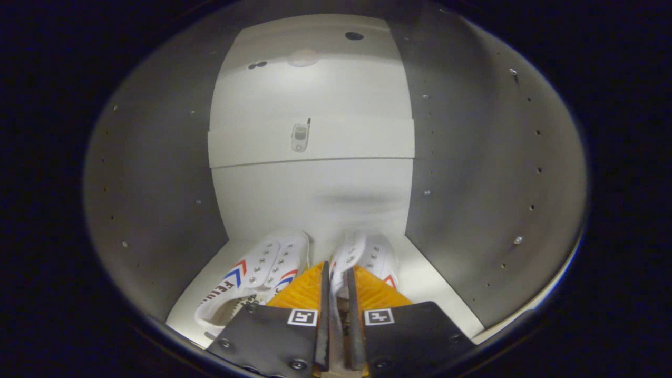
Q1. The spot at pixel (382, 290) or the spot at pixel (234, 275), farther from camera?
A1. the spot at pixel (234, 275)

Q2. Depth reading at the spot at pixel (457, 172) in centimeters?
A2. around 14.6 cm

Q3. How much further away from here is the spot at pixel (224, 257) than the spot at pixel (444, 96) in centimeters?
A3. around 7.4 cm

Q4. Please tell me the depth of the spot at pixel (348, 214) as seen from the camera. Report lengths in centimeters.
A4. around 26.7 cm

